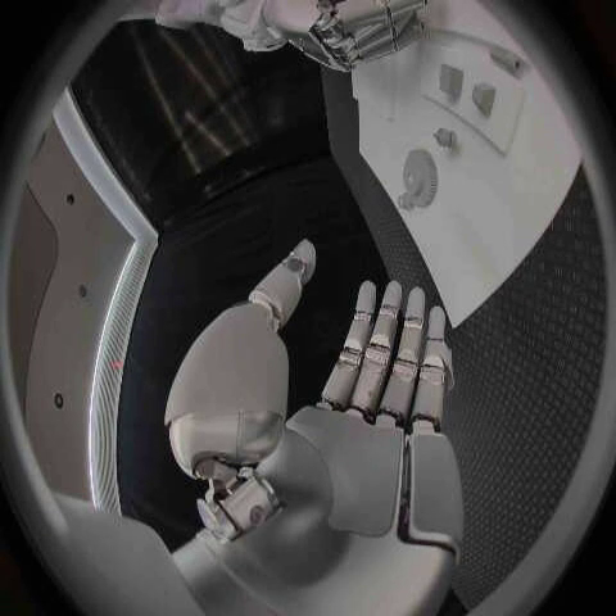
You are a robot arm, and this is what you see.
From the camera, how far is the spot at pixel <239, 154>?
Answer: 1.29 meters
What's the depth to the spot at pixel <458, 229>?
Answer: 0.14 meters
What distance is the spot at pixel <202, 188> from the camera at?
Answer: 1.42 meters
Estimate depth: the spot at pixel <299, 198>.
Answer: 1.27 meters
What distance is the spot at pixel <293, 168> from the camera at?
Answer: 1.50 meters
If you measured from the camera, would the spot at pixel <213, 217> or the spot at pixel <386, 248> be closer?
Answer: The spot at pixel <386, 248>
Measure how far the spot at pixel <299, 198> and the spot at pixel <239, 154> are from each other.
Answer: 0.72 meters
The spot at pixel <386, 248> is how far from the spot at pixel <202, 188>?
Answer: 1.86 meters
